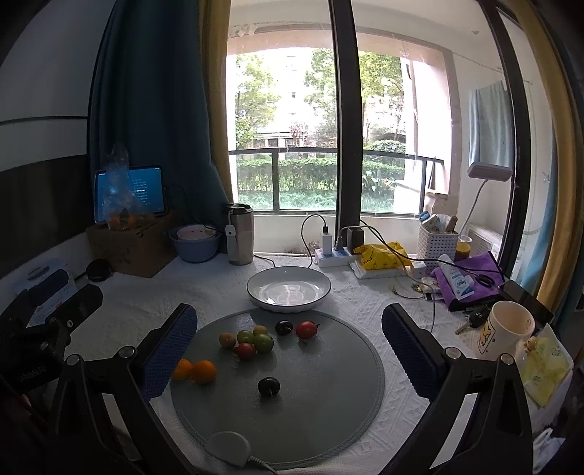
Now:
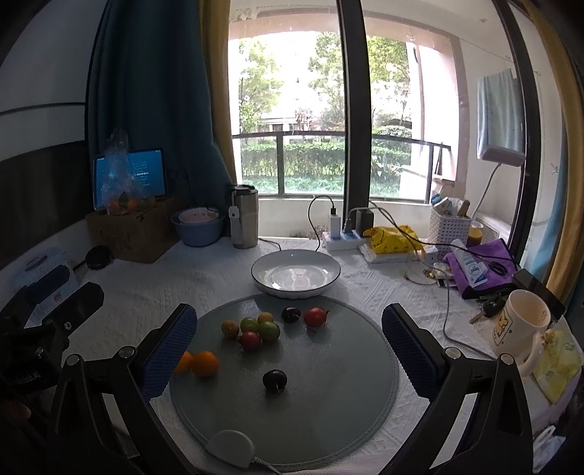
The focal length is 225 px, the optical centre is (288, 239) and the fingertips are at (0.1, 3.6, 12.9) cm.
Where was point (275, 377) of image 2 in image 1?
[269, 384]
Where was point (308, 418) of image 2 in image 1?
[300, 421]
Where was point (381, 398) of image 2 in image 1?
[368, 404]
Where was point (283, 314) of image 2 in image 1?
[276, 327]
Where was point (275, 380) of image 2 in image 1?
[268, 387]
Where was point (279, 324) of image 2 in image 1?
[273, 336]
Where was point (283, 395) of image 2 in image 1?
[276, 400]
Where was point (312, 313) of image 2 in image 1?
[303, 326]
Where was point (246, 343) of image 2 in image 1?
[242, 353]
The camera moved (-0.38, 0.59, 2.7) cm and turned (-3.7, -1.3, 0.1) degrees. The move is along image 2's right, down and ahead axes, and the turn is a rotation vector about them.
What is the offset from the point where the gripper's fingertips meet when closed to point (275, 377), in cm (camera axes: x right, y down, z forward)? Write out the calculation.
Match in image 1: (269, 384)
Lens distortion: too large to triangulate
Depth by eye ≈ 22.5 cm
Right of the camera ≈ -1.5 cm
Down from the camera ≈ 16.1 cm
Offset = (right, down, depth) - fingertips = (-1.5, 16.1, 22.5) - (0.1, 3.6, 12.9) = (-1.6, 12.5, 9.6) cm
Between the fingers? no
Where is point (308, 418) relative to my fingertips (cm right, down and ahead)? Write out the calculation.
Match in image 1: (300, 421)
Lens distortion: too large to triangulate
Depth by eye ≈ 19.0 cm
Right of the camera ≈ 2.2 cm
Down from the camera ≈ 19.9 cm
Offset = (right, down, depth) - fingertips = (2.2, 19.9, 19.0) - (0.1, 3.6, 12.9) = (2.1, 16.3, 6.1) cm
Between the fingers? no
